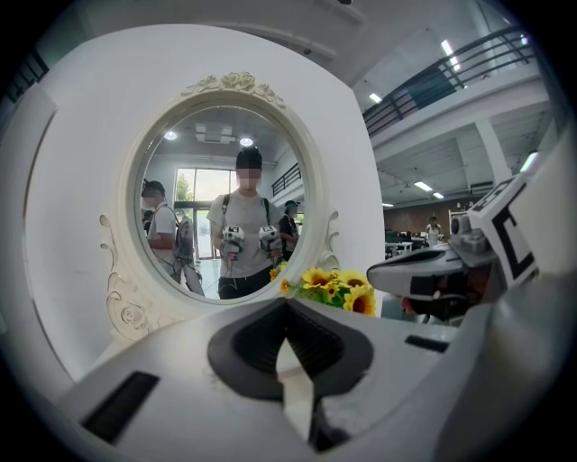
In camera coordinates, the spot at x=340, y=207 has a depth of 42 centimetres.
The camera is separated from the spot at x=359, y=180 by 49 centimetres.
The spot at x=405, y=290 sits 10 centimetres from the camera.
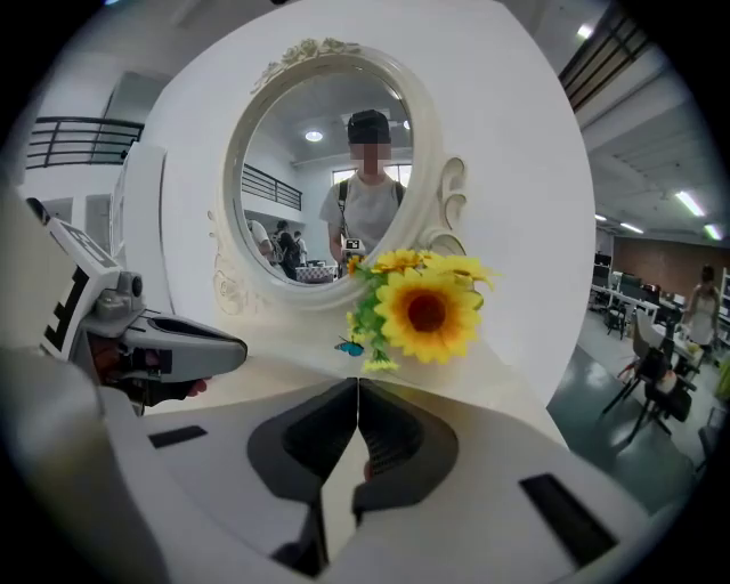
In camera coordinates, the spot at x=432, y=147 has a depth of 22 centimetres.
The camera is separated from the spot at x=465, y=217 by 25 centimetres.
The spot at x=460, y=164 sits 22 centimetres from the camera.
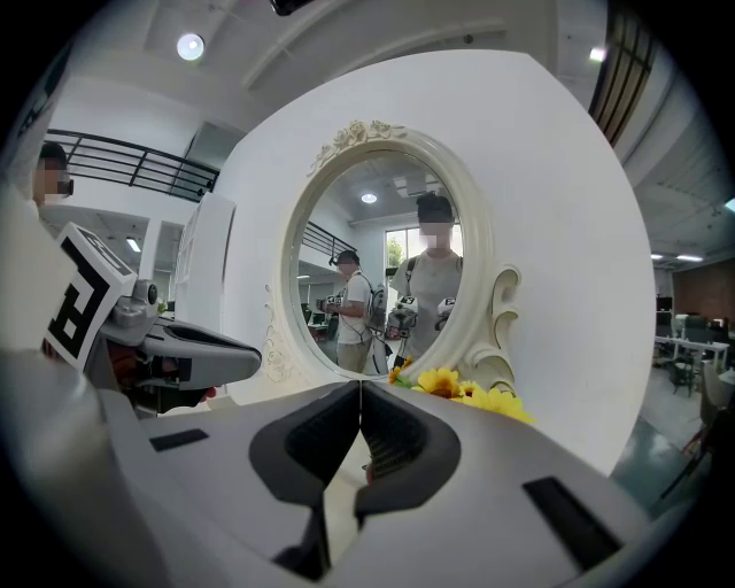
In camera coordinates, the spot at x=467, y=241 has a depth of 24 centimetres.
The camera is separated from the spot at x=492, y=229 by 23 centimetres.
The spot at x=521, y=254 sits 21 centimetres from the camera.
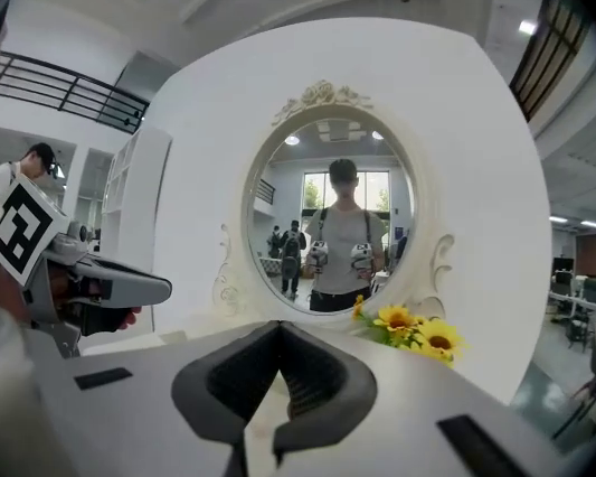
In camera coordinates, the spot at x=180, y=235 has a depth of 79 centimetres.
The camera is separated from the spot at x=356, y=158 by 41 centimetres.
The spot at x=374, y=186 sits 39 centimetres from the camera.
